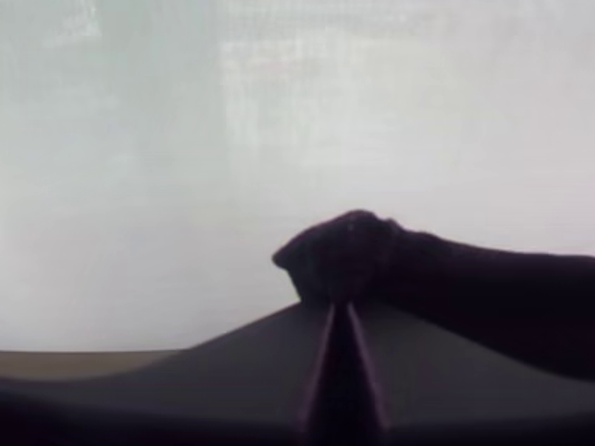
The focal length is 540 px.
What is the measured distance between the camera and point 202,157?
1.191 feet

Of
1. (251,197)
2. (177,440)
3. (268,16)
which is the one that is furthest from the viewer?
(251,197)

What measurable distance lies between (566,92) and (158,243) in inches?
13.23

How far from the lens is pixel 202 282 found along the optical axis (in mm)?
457

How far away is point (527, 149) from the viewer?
15.18 inches

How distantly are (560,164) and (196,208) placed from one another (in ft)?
0.970

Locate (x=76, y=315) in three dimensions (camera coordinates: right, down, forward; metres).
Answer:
(-0.196, 0.085, 0.443)

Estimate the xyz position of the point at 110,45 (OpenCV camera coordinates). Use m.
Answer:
(-0.109, -0.099, 0.281)

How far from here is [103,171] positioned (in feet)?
1.188

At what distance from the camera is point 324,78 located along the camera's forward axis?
1.050 ft

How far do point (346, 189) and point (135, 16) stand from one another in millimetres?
199

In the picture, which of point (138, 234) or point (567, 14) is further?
point (138, 234)

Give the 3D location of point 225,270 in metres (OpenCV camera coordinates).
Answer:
(-0.061, 0.041, 0.451)

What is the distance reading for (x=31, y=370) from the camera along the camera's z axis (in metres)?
0.258

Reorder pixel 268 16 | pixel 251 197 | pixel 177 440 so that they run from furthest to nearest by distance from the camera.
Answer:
1. pixel 251 197
2. pixel 268 16
3. pixel 177 440

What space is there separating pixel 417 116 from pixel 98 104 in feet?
0.693

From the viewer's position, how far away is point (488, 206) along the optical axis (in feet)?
1.418

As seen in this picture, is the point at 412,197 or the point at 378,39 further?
the point at 412,197

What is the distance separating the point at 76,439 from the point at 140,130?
1.049ft

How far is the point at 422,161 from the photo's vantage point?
0.385 m

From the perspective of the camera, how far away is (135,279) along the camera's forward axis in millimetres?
445

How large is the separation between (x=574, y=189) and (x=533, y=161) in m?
0.066
